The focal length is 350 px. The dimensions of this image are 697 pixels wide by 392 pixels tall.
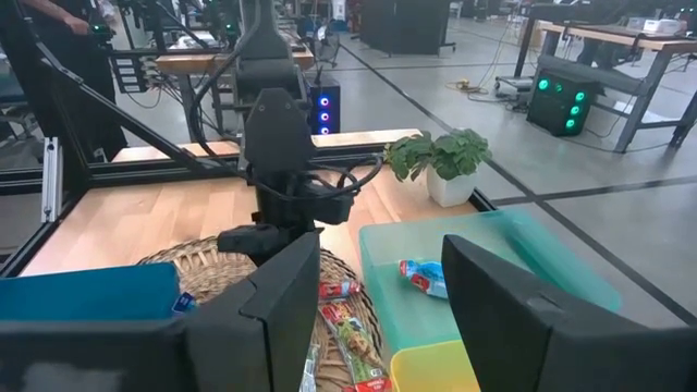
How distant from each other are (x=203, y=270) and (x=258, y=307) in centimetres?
46.9

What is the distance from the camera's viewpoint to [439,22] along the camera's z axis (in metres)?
5.22

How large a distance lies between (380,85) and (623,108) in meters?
2.60

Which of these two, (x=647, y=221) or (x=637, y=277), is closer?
(x=637, y=277)

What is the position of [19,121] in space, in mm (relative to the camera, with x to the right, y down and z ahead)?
(-2144, -477, 2277)

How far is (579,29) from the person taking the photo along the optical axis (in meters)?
3.24

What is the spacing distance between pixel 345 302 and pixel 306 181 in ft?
0.54

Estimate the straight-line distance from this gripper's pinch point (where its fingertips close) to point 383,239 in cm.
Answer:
38.6

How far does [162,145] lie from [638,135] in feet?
13.23

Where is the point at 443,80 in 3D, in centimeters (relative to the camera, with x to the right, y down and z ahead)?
(133.1, -158.6, 486.4)

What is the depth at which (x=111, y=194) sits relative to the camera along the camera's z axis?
663 millimetres

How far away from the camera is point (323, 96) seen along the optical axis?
2.74 metres

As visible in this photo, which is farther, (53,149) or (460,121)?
(460,121)

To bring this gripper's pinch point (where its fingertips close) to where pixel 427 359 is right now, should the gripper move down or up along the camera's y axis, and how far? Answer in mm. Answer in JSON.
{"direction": "down", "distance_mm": 137}

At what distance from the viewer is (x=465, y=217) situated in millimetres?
524

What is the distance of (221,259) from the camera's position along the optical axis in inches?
19.84

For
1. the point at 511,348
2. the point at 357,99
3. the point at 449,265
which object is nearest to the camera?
the point at 511,348

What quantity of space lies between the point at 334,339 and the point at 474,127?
329.4 cm

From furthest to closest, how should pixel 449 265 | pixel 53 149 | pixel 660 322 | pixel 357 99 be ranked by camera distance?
pixel 357 99 → pixel 660 322 → pixel 53 149 → pixel 449 265

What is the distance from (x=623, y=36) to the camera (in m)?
2.88

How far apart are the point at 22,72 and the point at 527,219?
31.83 inches

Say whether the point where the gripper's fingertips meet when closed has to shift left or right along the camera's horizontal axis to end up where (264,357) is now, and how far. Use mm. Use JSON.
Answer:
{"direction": "left", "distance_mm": 24}

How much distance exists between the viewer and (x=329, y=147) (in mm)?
821

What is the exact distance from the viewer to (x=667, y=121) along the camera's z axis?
2.96m

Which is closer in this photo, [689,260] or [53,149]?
[53,149]

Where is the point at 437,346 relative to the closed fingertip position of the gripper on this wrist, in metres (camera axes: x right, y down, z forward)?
(0.073, 0.123, 0.216)

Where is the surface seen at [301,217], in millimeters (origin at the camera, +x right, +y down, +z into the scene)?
(-50, 24, 379)
